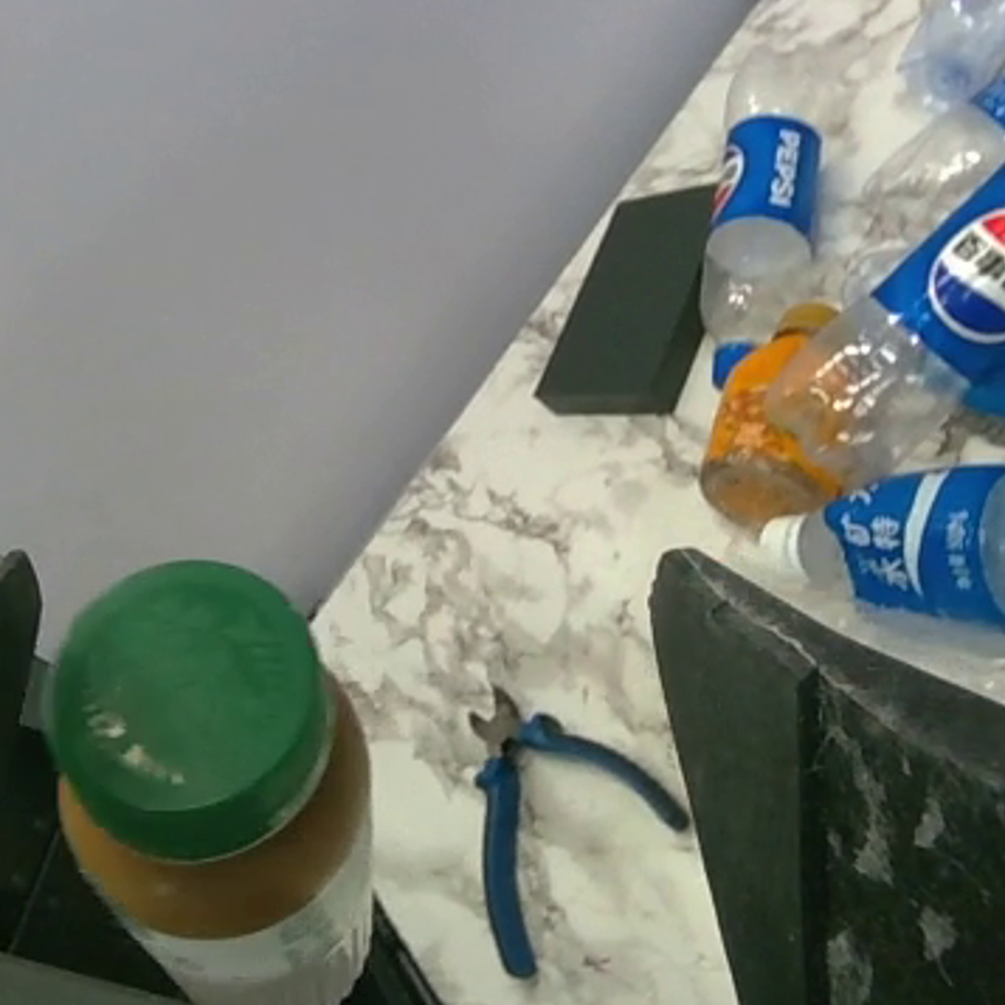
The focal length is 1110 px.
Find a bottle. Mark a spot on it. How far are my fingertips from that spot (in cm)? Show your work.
Where the fingertips would meet: at (339, 575), depth ≈ 14.9 cm
Bottle: at (209, 747), depth ≈ 14.8 cm
Forward = object depth − fingertip depth = 14.8 − 14.9 = -0.1 cm
Right of the fingertips ≈ -1.7 cm
Down from the fingertips ≈ 2.3 cm
Distance = √(forward² + right² + down²) = √((-0.1)² + (-1.7)² + 2.3²) = 2.9 cm
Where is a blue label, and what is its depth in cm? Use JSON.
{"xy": [989, 274], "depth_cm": 42.8}
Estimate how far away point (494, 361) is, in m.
0.88
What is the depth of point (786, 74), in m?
0.73
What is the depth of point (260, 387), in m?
0.80
